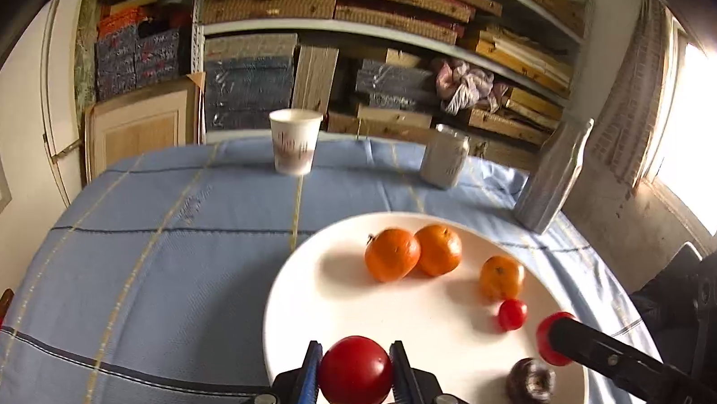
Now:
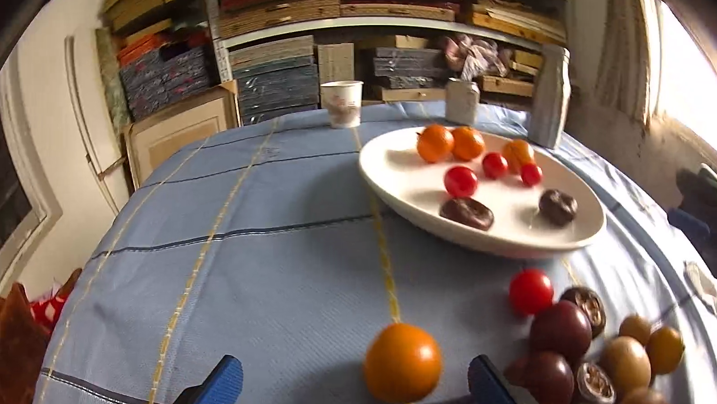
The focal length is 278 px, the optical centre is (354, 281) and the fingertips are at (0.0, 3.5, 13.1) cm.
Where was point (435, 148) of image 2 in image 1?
[387, 265]
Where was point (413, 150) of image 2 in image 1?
[360, 256]
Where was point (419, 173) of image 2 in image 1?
[359, 301]
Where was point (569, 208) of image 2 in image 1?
[546, 395]
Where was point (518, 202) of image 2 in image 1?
[482, 366]
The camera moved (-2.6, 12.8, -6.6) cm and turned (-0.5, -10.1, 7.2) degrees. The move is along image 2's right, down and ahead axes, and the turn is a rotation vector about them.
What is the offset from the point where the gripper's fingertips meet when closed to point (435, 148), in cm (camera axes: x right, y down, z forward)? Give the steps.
Same point in image 1: (387, 265)
Lens distortion: too large to triangulate
Depth ≈ 27.0 cm
Right of the camera ≈ 8.8 cm
Down from the camera ≈ -14.5 cm
Offset = (right, down, depth) − fingertips = (8.8, -14.5, 27.0) − (0.0, 3.5, 13.1) = (8.8, -18.0, 13.9) cm
Is that point where the fingertips would close? no
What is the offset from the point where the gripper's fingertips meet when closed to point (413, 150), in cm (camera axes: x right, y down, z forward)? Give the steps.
Same point in image 1: (360, 256)
Lens distortion: too large to triangulate
Depth ≈ 30.5 cm
Right of the camera ≈ 7.1 cm
Down from the camera ≈ -15.9 cm
Offset = (right, down, depth) − fingertips = (7.1, -15.9, 30.5) − (0.0, 3.5, 13.1) = (7.1, -19.4, 17.4) cm
Is that point where the fingertips would close? no
